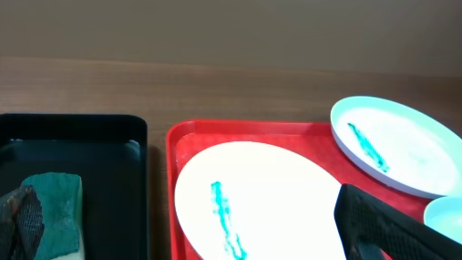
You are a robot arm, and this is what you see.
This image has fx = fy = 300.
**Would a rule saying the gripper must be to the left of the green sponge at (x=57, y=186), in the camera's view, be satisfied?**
no

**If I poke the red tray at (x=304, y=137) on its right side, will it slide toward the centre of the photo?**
yes

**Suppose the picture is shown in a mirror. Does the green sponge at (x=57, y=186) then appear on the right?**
yes

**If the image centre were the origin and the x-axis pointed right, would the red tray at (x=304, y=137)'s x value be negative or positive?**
positive

